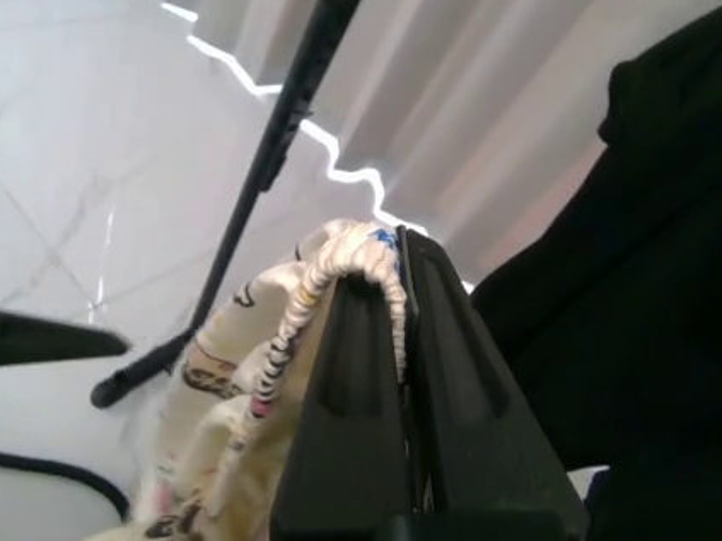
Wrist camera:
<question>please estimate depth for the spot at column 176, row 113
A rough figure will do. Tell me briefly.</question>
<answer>Looks like 136 cm.</answer>
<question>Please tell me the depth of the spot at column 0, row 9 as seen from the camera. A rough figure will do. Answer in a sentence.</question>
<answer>I'd estimate 133 cm.</answer>
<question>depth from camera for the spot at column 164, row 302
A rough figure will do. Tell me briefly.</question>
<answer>Approximately 111 cm.</answer>
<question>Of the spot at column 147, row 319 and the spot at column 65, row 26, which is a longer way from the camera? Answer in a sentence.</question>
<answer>It would be the spot at column 65, row 26.</answer>
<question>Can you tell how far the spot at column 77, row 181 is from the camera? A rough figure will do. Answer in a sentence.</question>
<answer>That's 117 cm.</answer>
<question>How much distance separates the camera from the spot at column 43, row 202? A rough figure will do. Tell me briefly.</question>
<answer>Somewhere near 111 cm.</answer>
